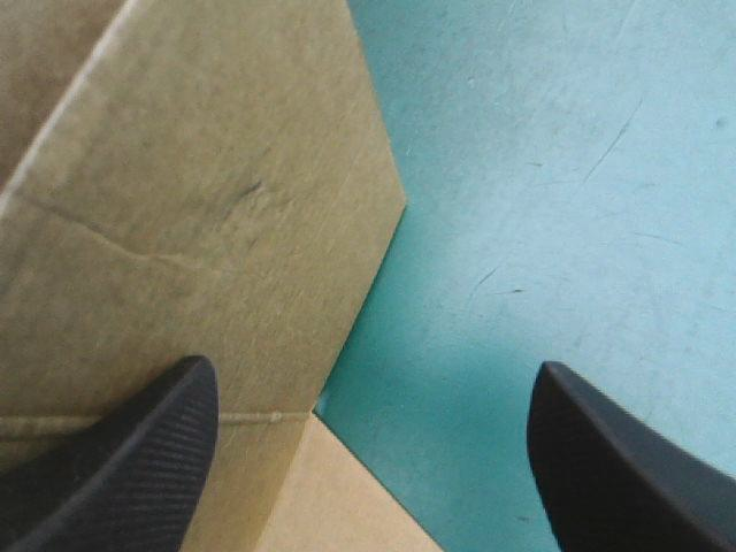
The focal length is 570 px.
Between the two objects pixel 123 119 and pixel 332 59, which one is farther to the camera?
pixel 332 59

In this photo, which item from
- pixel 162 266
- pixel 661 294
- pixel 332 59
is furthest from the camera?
pixel 661 294

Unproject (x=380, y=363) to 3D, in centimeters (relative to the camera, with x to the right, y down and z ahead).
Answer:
(0.6, 4.9, 24.6)

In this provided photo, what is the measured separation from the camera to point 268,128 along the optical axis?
11.5 cm

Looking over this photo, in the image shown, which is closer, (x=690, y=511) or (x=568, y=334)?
(x=690, y=511)

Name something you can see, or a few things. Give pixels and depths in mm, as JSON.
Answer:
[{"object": "bare teal-green cover", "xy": [552, 174], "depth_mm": 244}]

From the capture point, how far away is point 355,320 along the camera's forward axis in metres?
0.251

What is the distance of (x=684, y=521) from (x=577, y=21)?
23.6 centimetres

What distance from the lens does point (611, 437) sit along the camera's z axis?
88 mm

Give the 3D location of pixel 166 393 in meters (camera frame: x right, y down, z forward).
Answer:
(-0.035, 0.025, 0.099)

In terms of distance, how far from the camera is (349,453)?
241mm

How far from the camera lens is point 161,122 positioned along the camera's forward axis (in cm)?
8.7

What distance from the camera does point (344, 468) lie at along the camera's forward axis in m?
0.240

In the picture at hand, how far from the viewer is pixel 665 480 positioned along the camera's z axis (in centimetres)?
7.7

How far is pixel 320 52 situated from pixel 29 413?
0.087m

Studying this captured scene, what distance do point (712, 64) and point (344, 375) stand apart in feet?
0.665

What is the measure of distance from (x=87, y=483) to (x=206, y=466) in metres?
0.045

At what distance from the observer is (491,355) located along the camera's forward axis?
0.776 feet
